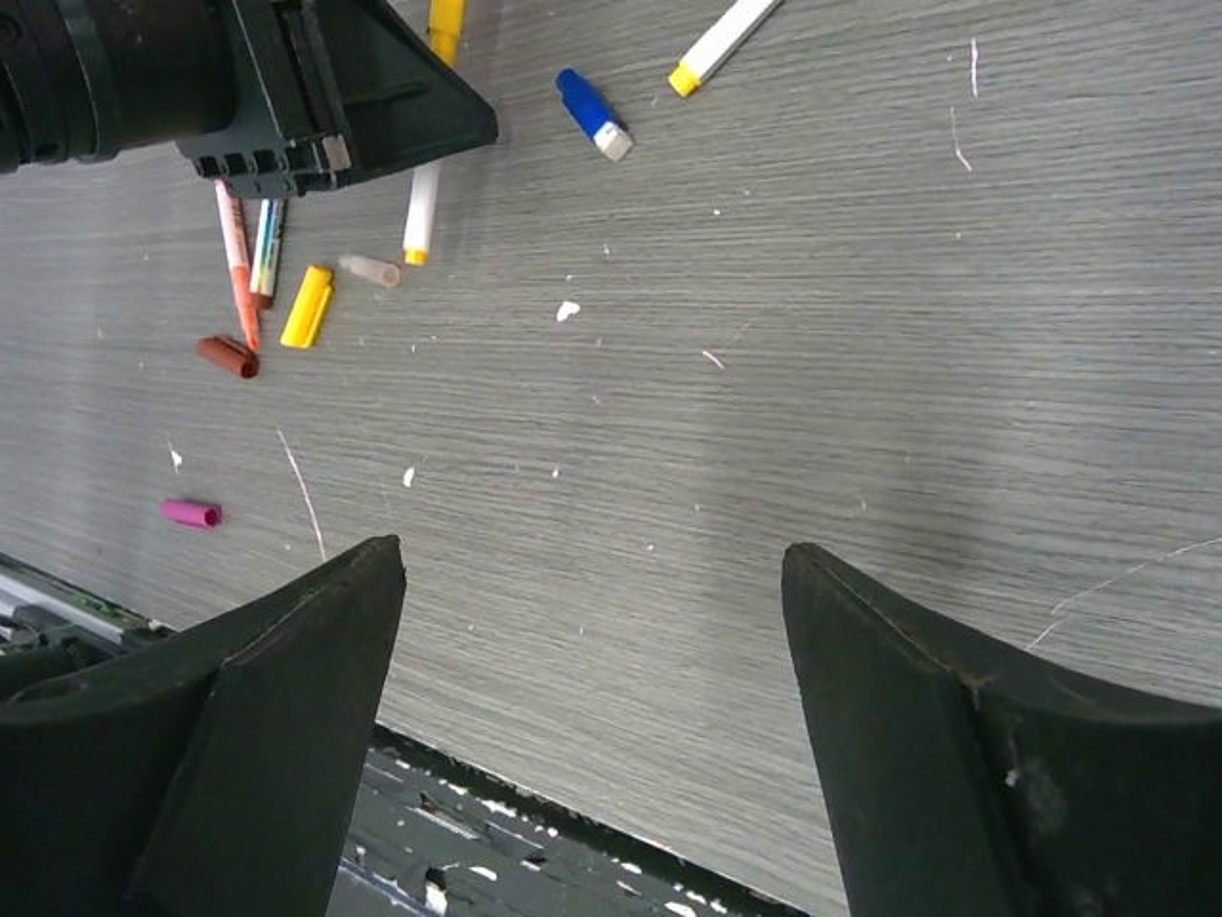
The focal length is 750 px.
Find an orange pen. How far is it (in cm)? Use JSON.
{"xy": [235, 218], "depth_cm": 39.5}
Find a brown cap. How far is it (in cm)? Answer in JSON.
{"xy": [222, 352], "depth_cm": 39.3}
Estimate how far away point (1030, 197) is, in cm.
20.9
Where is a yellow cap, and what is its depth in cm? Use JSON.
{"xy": [316, 291], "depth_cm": 35.7}
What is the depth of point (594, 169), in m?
0.284
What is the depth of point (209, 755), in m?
0.077
